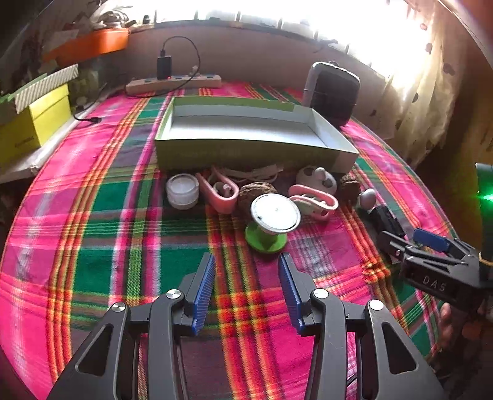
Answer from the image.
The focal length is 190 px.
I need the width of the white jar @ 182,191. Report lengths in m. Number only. 0.027
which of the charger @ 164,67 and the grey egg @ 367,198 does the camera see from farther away charger
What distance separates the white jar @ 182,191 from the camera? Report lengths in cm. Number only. 14.4
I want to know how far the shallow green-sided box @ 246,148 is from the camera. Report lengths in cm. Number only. 17.5
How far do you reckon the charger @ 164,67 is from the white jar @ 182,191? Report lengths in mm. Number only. 433
